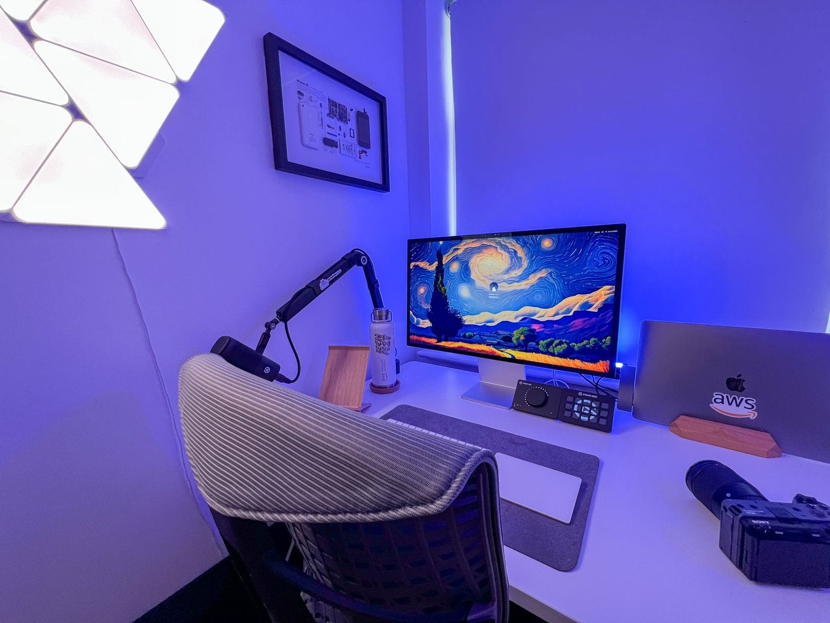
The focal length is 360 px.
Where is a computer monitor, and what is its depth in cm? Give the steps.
Pixel: (520, 297)
Endpoints: (410, 294), (619, 299)
Size in the image = √((619 - 410)² + (299 - 294)²) = 209 px
Physical size ≈ 54.1 cm
Distance from the camera = focal length · physical size / size in the image = 360 · 54.1 / 209 = 93.2 cm
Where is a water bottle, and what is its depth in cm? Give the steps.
Pixel: (383, 351)
Endpoints: (382, 307), (384, 392)
Size in the image = √((384 - 382)² + (392 - 307)²) = 85 px
Physical size ≈ 25.8 cm
Distance from the camera = focal length · physical size / size in the image = 360 · 25.8 / 85 = 109.3 cm
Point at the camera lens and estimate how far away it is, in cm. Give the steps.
Pixel: (718, 485)
Endpoints: (686, 476), (765, 499)
Size in the image = √((765 - 686)² + (499 - 476)²) = 82 px
Physical size ≈ 14.0 cm
Distance from the camera = focal length · physical size / size in the image = 360 · 14.0 / 82 = 61.5 cm
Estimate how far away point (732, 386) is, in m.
0.77
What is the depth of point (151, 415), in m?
0.79
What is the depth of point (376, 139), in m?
1.20
